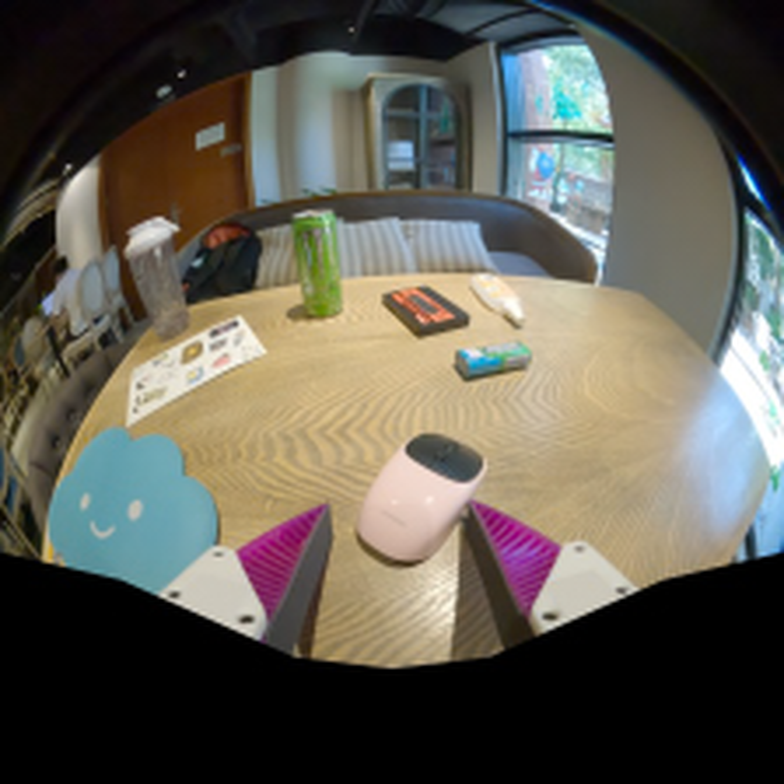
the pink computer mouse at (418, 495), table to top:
1.9 inches
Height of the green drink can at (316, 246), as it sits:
5.7 inches
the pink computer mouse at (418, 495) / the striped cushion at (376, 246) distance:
44.3 inches
